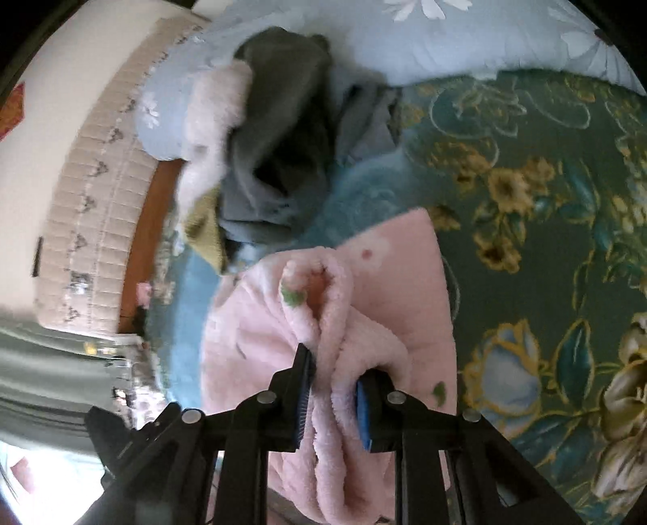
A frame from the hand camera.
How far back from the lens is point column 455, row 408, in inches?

5.3 inches

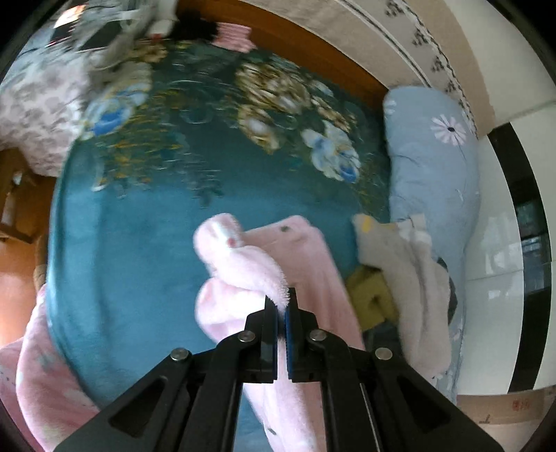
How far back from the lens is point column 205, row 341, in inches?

10.2 inches

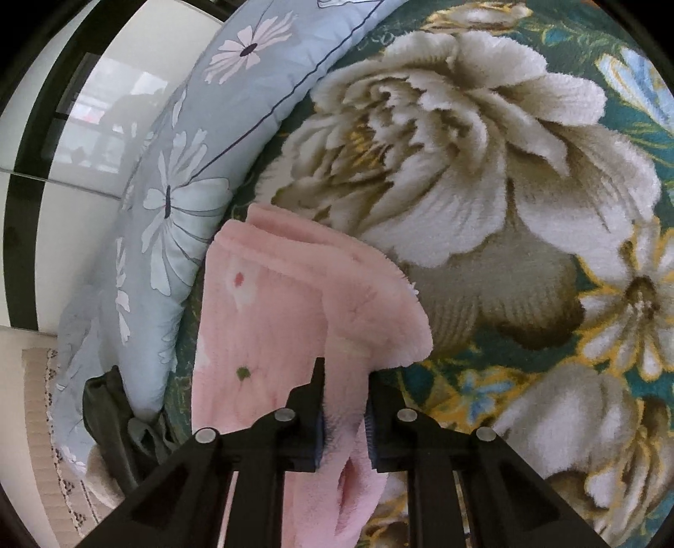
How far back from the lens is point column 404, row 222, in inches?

4.1 inches

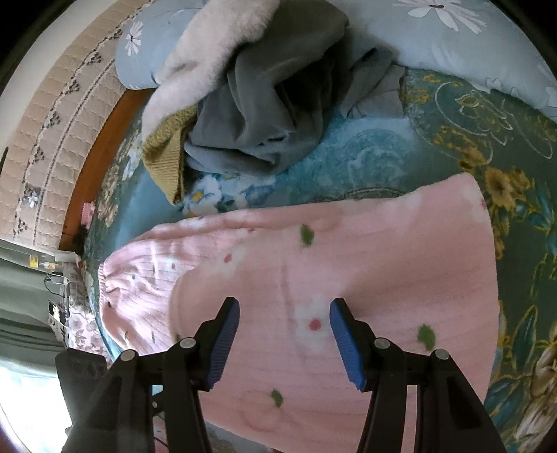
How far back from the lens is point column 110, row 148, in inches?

26.0 inches

